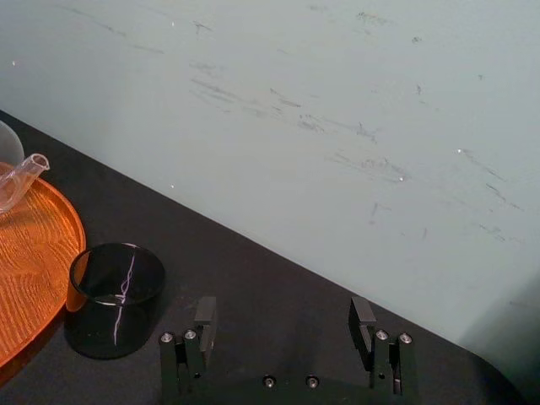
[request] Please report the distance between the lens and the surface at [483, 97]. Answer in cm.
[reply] approximately 31.6 centimeters
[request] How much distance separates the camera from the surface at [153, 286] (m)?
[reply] approximately 0.267 meters
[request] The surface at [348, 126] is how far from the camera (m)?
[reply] approximately 0.363 meters
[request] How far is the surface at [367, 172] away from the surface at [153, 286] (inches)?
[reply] approximately 9.9 inches
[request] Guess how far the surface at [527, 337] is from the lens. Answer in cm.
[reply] approximately 38.0 centimeters
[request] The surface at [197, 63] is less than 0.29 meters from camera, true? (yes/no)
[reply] no
